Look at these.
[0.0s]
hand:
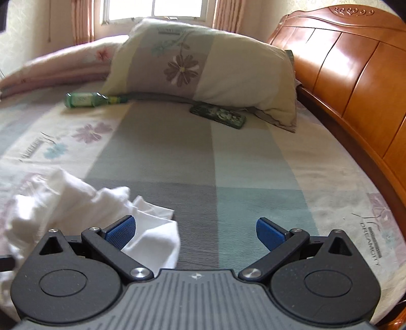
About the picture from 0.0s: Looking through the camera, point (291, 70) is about 55.2 cm away.
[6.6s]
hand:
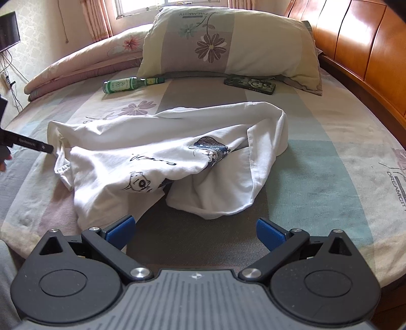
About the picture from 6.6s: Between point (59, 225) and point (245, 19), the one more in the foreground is point (59, 225).
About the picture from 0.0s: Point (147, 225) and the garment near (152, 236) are 3.1 cm apart.
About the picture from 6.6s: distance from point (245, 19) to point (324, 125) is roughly 45.6 cm
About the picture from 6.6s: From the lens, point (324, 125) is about 37.6 cm away.
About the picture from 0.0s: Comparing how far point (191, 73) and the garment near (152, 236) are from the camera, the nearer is the garment near (152, 236).
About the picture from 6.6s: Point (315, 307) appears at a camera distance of 3.6 cm.
